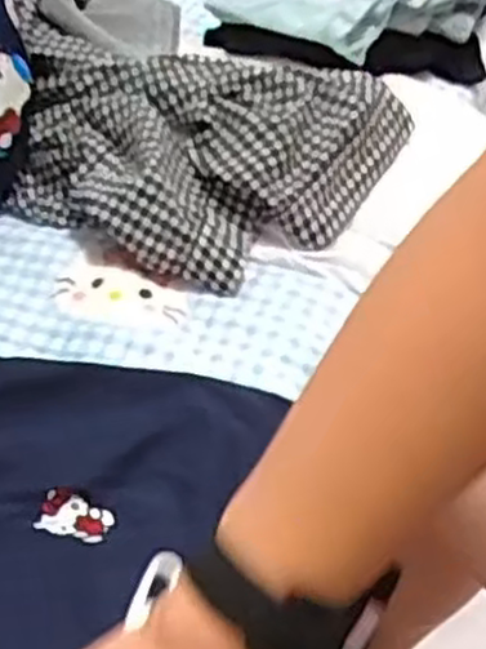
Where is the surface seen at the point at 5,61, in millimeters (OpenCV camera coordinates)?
(-181, -196, 766)

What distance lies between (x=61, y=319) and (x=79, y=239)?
3.61 inches

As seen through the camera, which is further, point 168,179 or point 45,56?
point 45,56

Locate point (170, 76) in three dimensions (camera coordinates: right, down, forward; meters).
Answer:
(-0.060, -0.196, 0.823)

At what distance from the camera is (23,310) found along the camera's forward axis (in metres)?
0.714

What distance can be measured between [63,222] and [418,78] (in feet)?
1.305

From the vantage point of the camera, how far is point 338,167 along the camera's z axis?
2.566ft

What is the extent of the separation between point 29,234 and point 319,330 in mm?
245

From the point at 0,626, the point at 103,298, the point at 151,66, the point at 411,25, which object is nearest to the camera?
the point at 0,626

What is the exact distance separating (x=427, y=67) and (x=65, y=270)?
1.481 feet

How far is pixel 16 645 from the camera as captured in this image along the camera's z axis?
500mm

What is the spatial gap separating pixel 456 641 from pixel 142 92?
61.0cm

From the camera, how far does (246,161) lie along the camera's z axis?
758 mm

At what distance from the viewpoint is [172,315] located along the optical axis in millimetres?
706

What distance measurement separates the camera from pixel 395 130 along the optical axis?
823 mm

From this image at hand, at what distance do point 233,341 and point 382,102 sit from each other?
0.822ft

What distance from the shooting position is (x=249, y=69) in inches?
33.15

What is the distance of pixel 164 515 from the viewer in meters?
0.576

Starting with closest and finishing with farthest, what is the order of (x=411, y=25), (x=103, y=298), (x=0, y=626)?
(x=0, y=626) < (x=103, y=298) < (x=411, y=25)

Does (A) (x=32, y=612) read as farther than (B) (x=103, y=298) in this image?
No

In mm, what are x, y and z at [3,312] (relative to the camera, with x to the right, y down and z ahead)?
(-176, -8, 709)

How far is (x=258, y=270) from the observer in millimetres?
753
